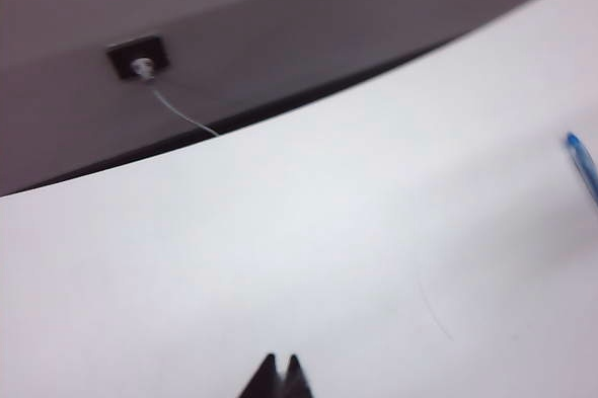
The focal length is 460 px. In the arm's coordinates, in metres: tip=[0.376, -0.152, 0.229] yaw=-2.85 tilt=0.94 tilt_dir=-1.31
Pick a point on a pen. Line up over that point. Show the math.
Pen: at (581, 156)
Spot straight below the gripper: (290, 393)
Offset right in the picture ≈ 0.265 m
Offset up in the picture ≈ 0.215 m
Picture right, in the arm's axes = (cos(yaw), sin(yaw)) = (cos(-2.85), sin(-2.85)) = (-0.958, -0.287)
Picture up, in the arm's axes = (-sin(yaw), cos(yaw)) = (0.287, -0.958)
Move = offset right × picture right + offset up × picture up = 0.265 × (-0.958, -0.287) + 0.215 × (0.287, -0.958) = (-0.192, -0.282) m
Goal = tip + move = (0.376, -0.152) + (-0.192, -0.282) = (0.184, -0.434) m
Distance to move = √((-0.192)² + (-0.282)²) = 0.341 m
Lined up already (within 0.02 m)? 0.341 ≥ 0.02, so no
